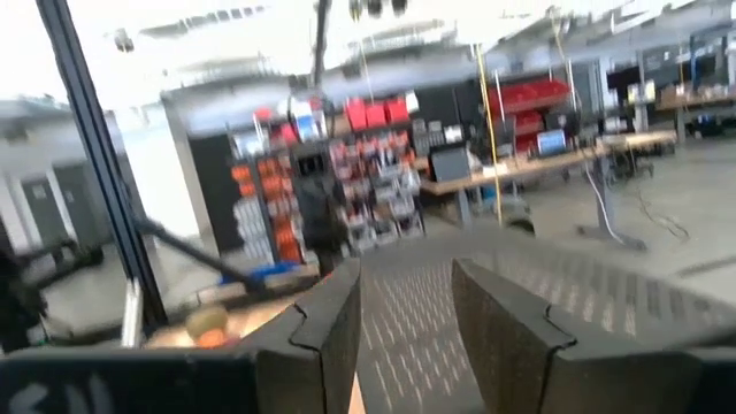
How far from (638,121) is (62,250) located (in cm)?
613.9

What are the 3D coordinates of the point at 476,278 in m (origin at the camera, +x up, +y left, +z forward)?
(-0.016, -0.025, 0.088)

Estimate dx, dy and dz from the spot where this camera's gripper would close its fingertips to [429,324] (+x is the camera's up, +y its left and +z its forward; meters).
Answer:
(-0.064, -0.032, 0.156)

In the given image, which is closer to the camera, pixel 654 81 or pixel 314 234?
pixel 314 234

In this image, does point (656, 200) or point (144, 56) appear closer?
point (656, 200)

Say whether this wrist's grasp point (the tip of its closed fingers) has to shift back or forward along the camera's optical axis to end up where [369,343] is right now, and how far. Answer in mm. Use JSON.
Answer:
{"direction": "forward", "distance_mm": 148}

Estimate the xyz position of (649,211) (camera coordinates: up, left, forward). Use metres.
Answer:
(-0.013, -2.616, 3.433)

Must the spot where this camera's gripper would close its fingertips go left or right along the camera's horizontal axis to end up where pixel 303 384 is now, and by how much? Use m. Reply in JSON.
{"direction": "left", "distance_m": 0.019}

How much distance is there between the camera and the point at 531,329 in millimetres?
64

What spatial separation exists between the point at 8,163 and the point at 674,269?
662.8 centimetres

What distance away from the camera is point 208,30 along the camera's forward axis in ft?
13.745

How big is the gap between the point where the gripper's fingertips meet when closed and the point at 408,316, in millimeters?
186

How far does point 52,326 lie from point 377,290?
79.6 cm

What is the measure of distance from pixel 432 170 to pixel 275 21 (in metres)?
3.006

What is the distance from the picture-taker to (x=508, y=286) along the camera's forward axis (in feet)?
0.271

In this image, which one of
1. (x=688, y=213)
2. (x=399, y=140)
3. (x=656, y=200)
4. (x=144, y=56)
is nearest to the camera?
(x=399, y=140)

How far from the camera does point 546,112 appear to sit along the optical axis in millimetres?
5290

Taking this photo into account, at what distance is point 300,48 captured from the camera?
4.462 metres

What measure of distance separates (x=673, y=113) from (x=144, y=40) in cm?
689.0

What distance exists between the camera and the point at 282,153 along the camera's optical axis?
2.772 meters

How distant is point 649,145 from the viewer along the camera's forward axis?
257.7cm

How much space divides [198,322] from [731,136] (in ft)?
23.255

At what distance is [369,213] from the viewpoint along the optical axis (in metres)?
2.522

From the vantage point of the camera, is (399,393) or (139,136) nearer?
(399,393)

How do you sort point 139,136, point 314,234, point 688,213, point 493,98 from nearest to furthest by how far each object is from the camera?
point 314,234
point 688,213
point 139,136
point 493,98

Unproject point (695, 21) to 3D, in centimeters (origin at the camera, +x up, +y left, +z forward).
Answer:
(248.8, -429.4, 484.6)

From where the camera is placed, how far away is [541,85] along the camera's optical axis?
5208 mm
